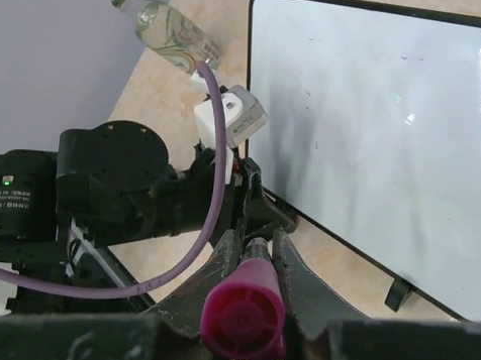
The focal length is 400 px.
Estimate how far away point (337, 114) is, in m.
0.336
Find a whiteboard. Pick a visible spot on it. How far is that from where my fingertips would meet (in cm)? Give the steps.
Where the fingertips would meet: pixel (259, 238), depth ≈ 14.9 cm
Whiteboard: pixel (423, 131), depth ≈ 28.0 cm
Forward = object depth − fingertip depth = 28.0 − 14.9 = 13.1 cm
Right of the fingertips ≈ 11.3 cm
Down from the fingertips ≈ -5.8 cm
Straight-line distance = √(forward² + right² + down²) = √(13.1² + 11.3² + (-5.8)²) = 18.2 cm
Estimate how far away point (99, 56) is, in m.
0.760
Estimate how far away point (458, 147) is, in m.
0.264
